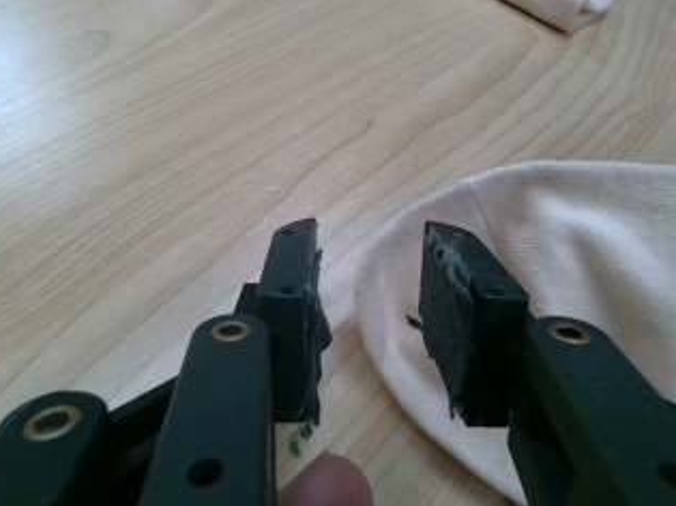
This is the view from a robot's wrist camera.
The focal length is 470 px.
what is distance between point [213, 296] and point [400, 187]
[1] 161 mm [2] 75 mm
[2]
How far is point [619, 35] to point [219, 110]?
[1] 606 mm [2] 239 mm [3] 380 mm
[2]
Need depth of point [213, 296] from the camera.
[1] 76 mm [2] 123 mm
[2]
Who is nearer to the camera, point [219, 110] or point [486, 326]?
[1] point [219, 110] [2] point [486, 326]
[2]
